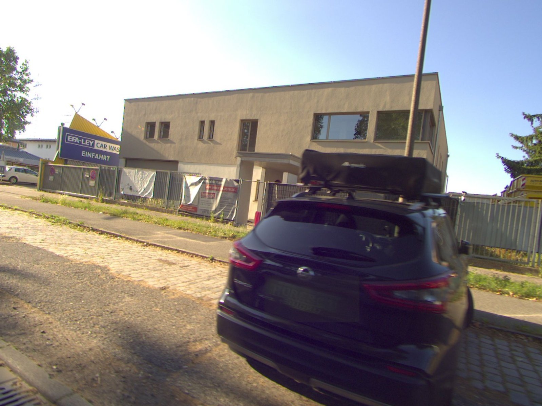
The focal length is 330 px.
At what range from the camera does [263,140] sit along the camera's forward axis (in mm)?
19964

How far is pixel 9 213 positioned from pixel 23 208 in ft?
3.77

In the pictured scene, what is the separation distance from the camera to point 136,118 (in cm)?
2555

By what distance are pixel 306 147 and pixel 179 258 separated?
1274cm

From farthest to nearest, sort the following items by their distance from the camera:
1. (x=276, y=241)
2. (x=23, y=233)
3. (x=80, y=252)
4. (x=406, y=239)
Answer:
1. (x=23, y=233)
2. (x=80, y=252)
3. (x=276, y=241)
4. (x=406, y=239)

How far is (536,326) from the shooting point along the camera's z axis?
16.5ft

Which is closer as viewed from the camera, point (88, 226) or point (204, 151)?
point (88, 226)

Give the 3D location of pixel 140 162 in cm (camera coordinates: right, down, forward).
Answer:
(-1007, -302, 2552)

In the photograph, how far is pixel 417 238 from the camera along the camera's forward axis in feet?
7.37

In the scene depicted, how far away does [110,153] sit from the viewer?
92.7 feet

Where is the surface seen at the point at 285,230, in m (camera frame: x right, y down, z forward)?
(0.11, 0.21, 2.70)

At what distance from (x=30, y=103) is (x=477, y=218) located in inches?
1739

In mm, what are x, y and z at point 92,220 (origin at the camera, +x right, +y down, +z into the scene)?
(-6023, 553, 11012)

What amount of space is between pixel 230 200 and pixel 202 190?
1.70 meters

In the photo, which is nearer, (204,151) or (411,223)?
(411,223)

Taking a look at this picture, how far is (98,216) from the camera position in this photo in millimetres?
12211

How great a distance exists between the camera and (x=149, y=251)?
25.0ft

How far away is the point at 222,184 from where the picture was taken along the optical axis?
1497 centimetres

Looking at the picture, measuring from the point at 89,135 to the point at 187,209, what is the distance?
16.1 metres

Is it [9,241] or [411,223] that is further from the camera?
[9,241]

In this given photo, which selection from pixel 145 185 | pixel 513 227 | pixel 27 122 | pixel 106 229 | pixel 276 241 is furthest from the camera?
pixel 27 122

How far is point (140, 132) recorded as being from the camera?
25302mm

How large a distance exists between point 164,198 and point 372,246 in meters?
15.8
